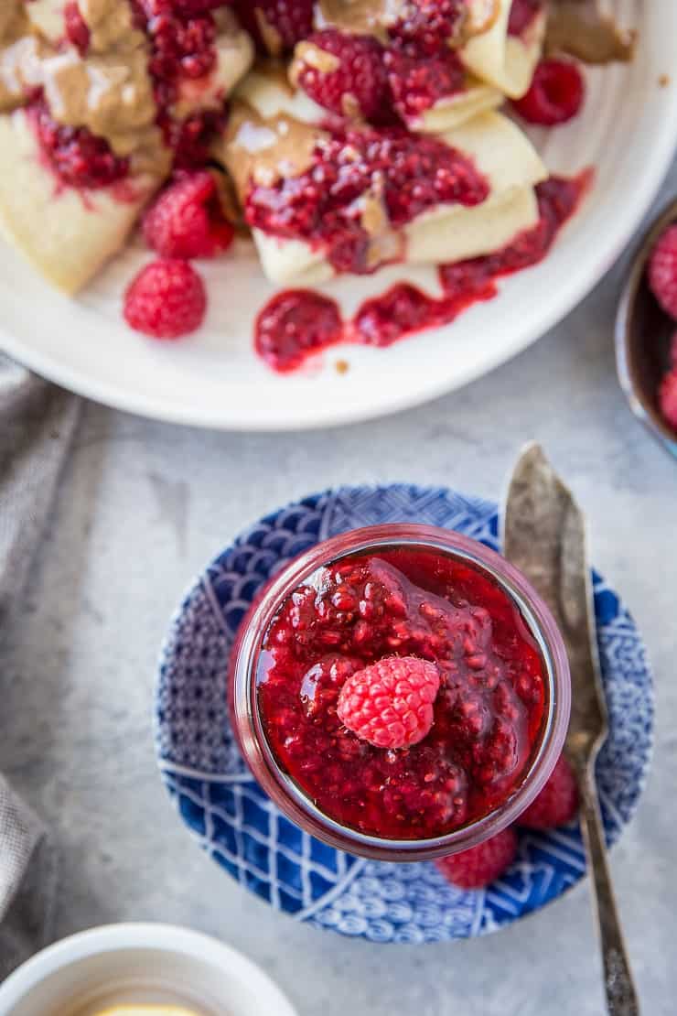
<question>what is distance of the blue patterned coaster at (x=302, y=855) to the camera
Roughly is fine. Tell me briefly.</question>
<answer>The range from the camera to the blue patterned coaster at (x=302, y=855) is 43 centimetres.</answer>
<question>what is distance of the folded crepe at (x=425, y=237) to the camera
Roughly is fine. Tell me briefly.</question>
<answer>The range from the camera to the folded crepe at (x=425, y=237) is 46 centimetres.</answer>
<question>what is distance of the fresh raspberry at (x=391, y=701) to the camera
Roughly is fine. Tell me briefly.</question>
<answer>The range from the camera to the fresh raspberry at (x=391, y=701) is 35 centimetres.</answer>
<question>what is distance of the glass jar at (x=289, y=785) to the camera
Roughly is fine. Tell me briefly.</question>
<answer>The range from the camera to the glass jar at (x=289, y=785) is 38 centimetres.</answer>
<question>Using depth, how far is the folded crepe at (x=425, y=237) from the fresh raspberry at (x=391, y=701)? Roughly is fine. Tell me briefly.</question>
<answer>Straight-line distance, the folded crepe at (x=425, y=237) to the fresh raspberry at (x=391, y=701): 16 centimetres.</answer>
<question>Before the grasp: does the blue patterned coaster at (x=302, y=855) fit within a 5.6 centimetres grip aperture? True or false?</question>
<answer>False</answer>
